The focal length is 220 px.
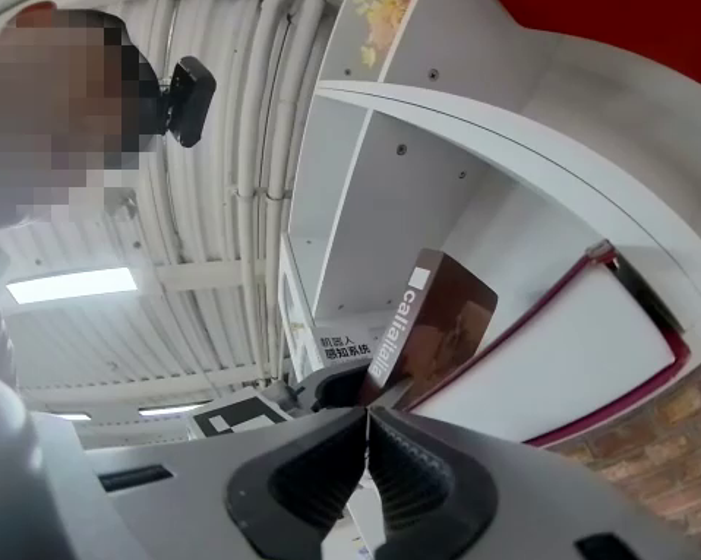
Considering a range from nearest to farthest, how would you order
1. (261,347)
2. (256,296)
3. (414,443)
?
1. (414,443)
2. (256,296)
3. (261,347)

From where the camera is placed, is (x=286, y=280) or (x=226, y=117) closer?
(x=286, y=280)

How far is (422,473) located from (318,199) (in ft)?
2.09

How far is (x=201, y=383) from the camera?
9.302ft

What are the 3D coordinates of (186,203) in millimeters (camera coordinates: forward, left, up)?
(1348, 1135, 538)

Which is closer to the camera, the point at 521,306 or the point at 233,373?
the point at 521,306

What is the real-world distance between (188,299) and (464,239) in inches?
90.69

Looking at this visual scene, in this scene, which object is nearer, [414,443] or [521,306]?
[414,443]

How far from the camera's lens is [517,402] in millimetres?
74

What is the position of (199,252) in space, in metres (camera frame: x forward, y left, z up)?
(1.633, 1.211, 0.239)

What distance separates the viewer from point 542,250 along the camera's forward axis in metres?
0.25

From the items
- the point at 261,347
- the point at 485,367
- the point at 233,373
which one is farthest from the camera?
the point at 233,373

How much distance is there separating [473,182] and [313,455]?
42.0 cm

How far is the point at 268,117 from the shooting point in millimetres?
955

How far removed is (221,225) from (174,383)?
2725 millimetres

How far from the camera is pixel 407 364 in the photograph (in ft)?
0.67

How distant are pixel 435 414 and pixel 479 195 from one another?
0.37 m

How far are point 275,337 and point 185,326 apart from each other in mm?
1052

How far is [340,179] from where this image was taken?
58.7 centimetres

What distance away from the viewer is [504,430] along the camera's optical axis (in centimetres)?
7.9

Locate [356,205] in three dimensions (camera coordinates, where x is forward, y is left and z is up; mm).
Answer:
(308, -7, 106)

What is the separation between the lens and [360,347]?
414mm

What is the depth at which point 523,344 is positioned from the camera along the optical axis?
0.245 feet
